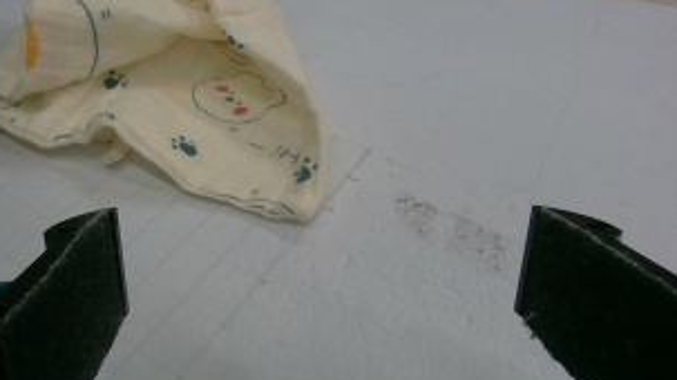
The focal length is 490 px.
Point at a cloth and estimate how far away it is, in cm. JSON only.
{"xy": [150, 65], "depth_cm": 27.9}
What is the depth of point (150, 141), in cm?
24.6
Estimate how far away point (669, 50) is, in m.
0.297
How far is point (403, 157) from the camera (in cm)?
23.8
